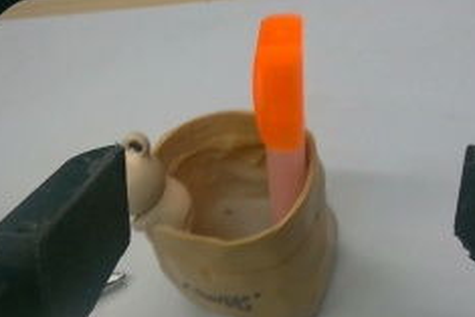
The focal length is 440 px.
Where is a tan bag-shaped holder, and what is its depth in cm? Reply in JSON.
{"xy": [247, 267], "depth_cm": 15.8}
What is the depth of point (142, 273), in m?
0.241
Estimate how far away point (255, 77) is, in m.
0.137
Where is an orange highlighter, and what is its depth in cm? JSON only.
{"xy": [277, 65], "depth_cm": 13.1}
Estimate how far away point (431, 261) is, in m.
0.200
